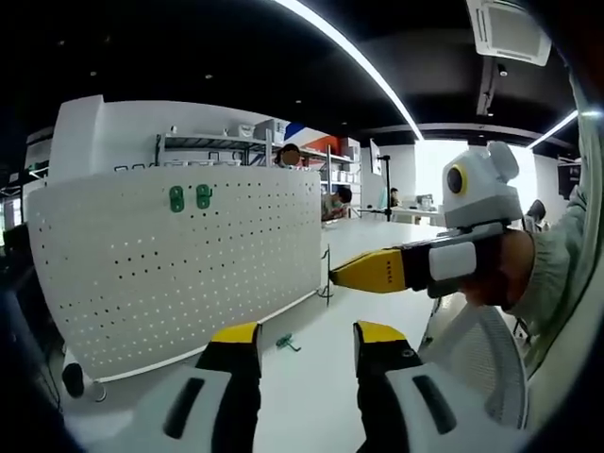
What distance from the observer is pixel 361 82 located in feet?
7.99

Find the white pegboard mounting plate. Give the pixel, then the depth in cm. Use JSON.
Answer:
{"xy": [179, 269], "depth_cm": 29.9}

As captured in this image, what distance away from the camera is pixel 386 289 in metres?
0.12

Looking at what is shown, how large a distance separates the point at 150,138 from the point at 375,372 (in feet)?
9.90

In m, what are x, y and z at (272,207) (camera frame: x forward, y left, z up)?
(0.448, 0.076, 0.054)

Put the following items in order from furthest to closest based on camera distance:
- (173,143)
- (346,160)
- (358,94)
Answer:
(346,160)
(358,94)
(173,143)

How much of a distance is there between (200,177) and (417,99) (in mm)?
4074

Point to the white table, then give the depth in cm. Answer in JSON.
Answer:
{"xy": [311, 377], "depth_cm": 28.7}

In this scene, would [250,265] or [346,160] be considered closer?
[250,265]

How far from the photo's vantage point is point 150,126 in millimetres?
1788

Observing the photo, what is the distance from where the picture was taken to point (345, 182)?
15.272ft

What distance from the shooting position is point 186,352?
0.993 feet

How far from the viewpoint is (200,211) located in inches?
12.62

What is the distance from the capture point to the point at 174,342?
284 mm

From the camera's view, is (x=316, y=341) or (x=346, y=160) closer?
(x=316, y=341)

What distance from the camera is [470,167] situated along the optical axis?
0.368 ft

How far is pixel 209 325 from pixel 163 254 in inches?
7.02

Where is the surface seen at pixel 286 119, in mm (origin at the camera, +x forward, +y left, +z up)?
(3648, 393, 2290)

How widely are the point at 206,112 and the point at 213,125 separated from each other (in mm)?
261
